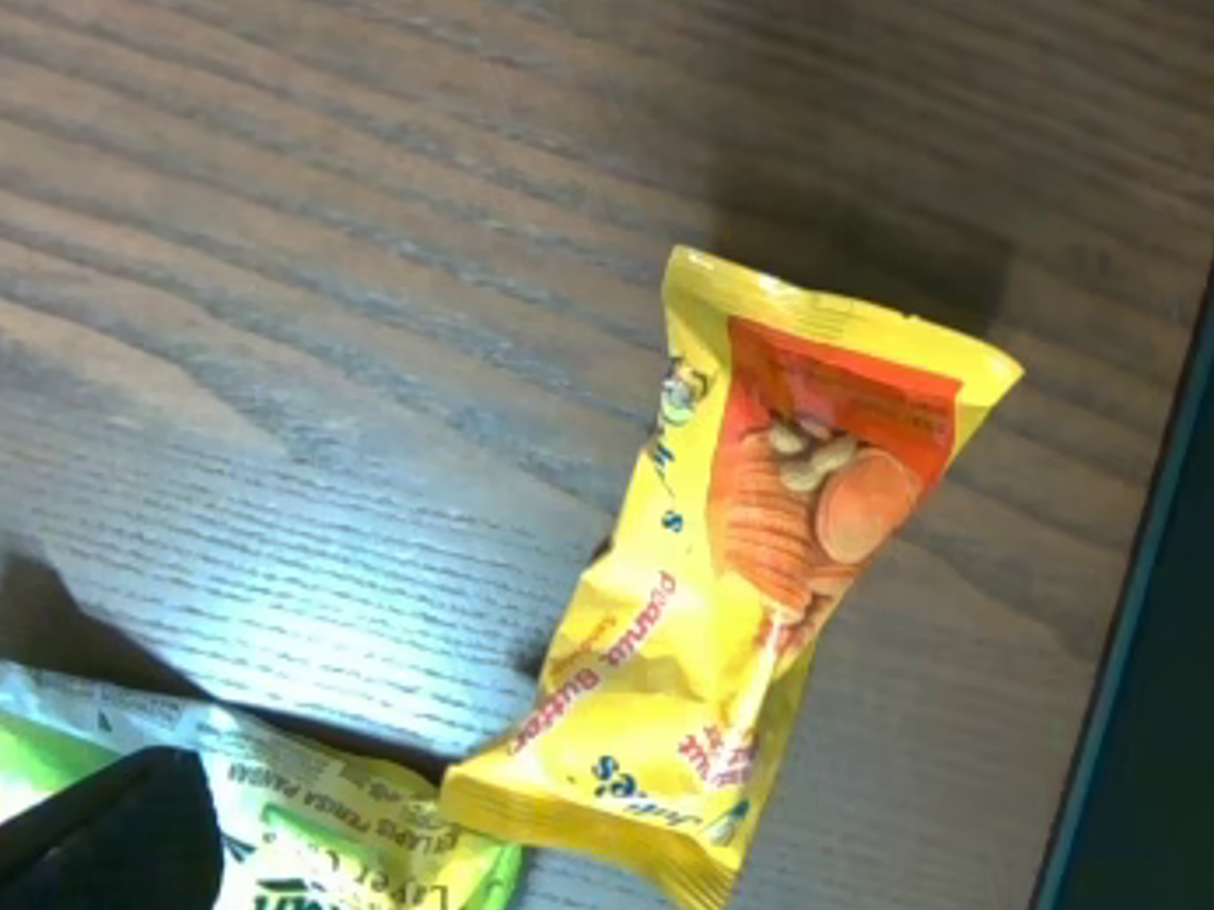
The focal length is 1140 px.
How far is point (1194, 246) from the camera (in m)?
0.226
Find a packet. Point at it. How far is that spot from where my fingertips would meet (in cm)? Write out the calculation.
Where the fingertips would meet: at (700, 816), depth ≈ 9.5 cm
Packet: at (823, 407), depth ≈ 18.8 cm
Ahead = object depth - fingertip depth = 18.8 - 9.5 = 9.3 cm
Right of the fingertips ≈ 1.9 cm
Down from the fingertips ≈ -3.5 cm
Straight-line distance = √(ahead² + right² + down²) = √(9.3² + 1.9² + (-3.5)²) = 10.1 cm
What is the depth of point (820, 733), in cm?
23.5
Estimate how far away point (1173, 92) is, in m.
0.222
